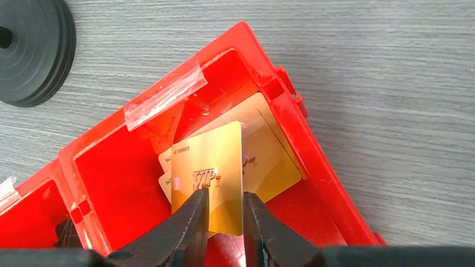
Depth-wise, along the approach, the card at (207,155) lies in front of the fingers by 0.020 m.
